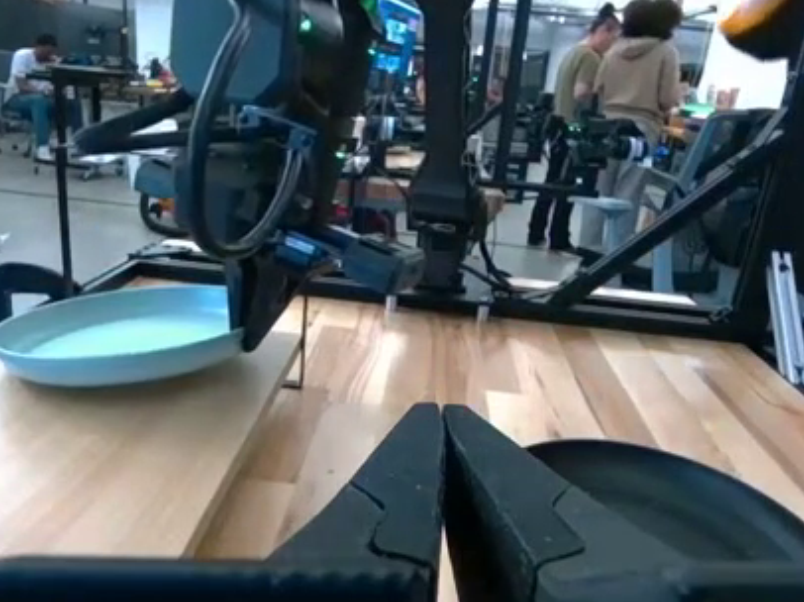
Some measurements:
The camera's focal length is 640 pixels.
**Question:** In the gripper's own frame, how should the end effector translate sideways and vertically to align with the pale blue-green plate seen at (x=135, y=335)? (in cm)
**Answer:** The gripper should go 19.7 cm to the left and 11.4 cm down.

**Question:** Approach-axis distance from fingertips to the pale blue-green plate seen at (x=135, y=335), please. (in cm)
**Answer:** 34.1 cm along the approach axis.

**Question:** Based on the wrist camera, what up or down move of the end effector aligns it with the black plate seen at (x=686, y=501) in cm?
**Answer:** Moving 18.7 cm down aligns it.

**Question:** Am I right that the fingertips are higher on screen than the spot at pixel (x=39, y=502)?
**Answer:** Yes.

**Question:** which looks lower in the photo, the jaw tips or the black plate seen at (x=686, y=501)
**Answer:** The black plate seen at (x=686, y=501) is lower in the photo.

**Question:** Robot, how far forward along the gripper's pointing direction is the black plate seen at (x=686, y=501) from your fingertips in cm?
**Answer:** Still 24.1 cm.

